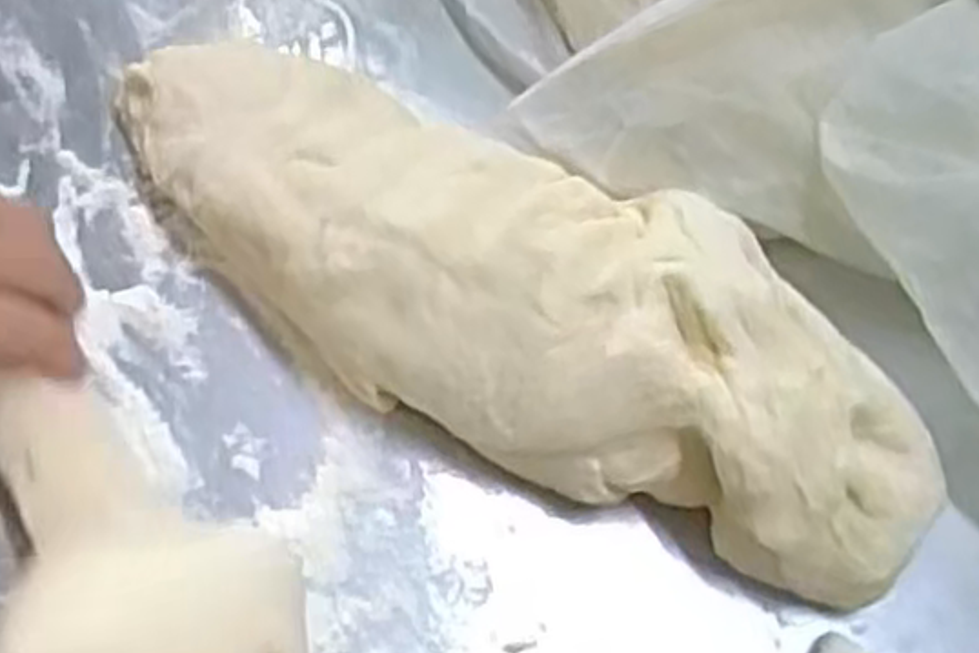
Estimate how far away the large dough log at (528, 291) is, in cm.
49.5
